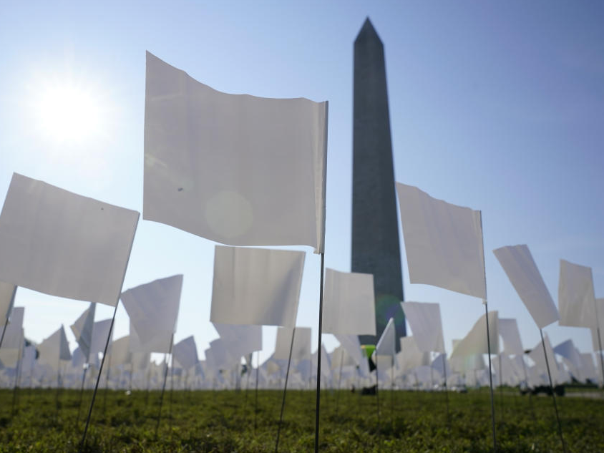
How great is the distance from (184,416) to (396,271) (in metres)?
20.2

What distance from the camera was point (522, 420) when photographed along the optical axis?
11.7m

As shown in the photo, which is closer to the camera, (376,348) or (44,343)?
(376,348)

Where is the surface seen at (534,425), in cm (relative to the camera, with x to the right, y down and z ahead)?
(507, 435, 1052)

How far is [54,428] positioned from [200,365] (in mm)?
21539

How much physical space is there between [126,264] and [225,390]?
22.4 metres

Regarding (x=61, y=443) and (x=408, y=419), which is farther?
(x=408, y=419)

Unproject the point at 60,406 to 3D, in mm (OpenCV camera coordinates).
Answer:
(-6696, 4979, 12923)

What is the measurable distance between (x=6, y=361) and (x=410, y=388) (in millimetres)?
30265

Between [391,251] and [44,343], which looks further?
[391,251]

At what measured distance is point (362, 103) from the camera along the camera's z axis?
1144 inches

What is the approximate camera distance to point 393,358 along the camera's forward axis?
11.9 metres

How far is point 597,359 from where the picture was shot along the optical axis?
94.4ft

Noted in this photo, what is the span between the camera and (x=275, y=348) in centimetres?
1290

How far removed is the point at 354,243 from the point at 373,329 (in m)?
20.6

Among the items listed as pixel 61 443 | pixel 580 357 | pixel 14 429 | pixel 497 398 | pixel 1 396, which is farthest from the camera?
pixel 580 357

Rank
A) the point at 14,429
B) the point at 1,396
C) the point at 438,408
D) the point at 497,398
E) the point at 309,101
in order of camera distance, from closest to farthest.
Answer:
the point at 309,101, the point at 14,429, the point at 438,408, the point at 1,396, the point at 497,398

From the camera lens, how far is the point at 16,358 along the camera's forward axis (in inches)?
571

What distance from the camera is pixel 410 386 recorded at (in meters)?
37.7

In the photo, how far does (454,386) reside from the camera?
1519 inches

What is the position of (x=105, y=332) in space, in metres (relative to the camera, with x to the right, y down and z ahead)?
(-5.70, 3.07, 13.57)

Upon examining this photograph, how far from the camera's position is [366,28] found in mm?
31095

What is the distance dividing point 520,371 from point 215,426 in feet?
73.0
